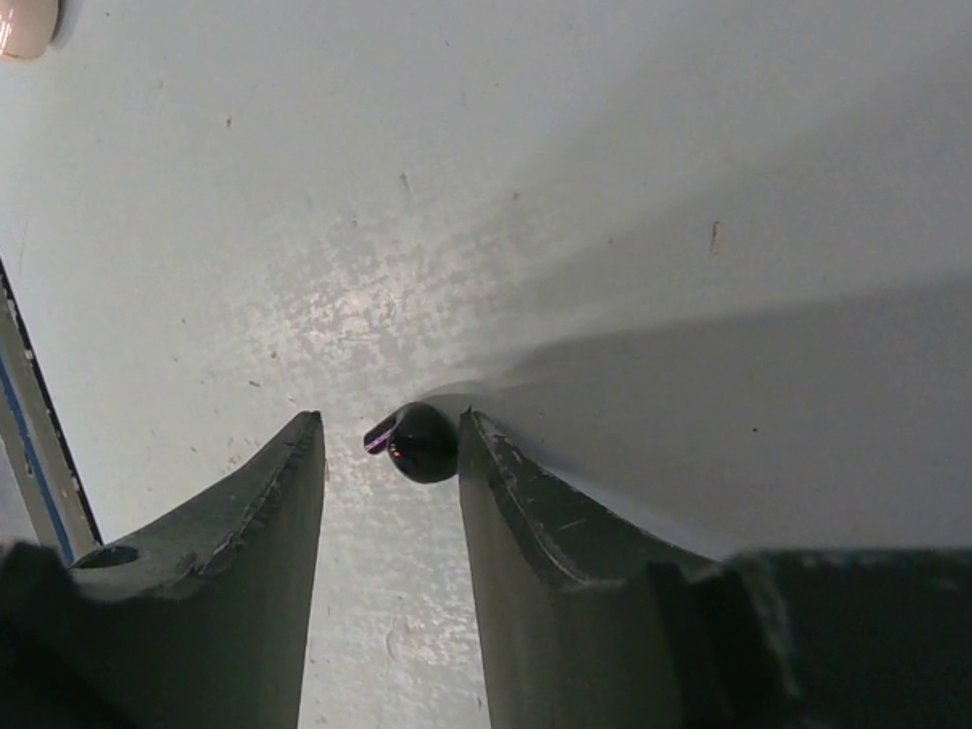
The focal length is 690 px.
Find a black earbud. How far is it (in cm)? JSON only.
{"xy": [415, 435], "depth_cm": 15.6}
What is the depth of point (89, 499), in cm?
38.0
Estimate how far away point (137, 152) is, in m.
0.23
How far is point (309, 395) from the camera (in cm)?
19.3
